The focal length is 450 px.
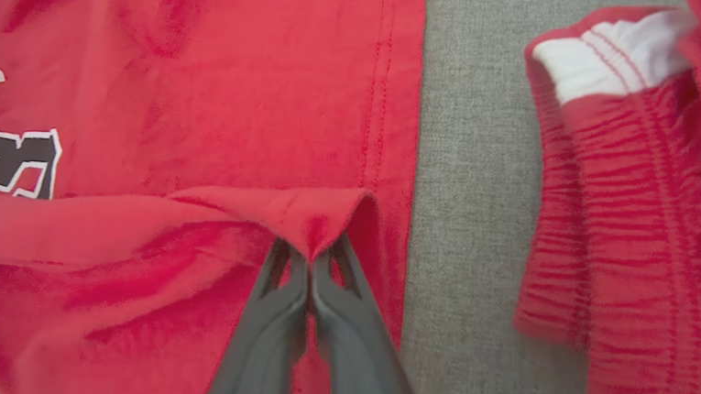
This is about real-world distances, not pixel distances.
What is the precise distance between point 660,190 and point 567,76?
32 millimetres

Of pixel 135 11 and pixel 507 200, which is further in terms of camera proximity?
pixel 135 11

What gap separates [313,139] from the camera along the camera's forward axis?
0.157 m

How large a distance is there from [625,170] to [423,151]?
6.4 centimetres

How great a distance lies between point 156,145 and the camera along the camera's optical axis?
0.167 metres

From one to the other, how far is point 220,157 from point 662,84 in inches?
5.18

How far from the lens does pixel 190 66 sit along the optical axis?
0.183 metres

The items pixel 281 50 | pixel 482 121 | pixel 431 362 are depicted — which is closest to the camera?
pixel 431 362

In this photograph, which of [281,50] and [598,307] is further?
[281,50]

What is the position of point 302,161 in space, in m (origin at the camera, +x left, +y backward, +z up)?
(0.017, -0.155, 0.012)

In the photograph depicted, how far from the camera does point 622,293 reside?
0.089 metres

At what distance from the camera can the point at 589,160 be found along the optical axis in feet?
0.325

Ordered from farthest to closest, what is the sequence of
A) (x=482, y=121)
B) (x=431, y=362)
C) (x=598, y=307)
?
1. (x=482, y=121)
2. (x=431, y=362)
3. (x=598, y=307)

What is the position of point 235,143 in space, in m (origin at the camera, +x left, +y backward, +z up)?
(0.043, -0.163, 0.020)

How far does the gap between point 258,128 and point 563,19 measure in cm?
11.8

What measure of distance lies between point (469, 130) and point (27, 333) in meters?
0.160

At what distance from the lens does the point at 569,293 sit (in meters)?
0.103

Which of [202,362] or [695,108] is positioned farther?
[202,362]

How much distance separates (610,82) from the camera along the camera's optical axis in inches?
3.97

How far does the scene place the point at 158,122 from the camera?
17.2 centimetres

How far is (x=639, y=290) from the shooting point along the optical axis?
88 millimetres

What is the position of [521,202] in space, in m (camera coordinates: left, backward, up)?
(-0.051, -0.137, -0.001)
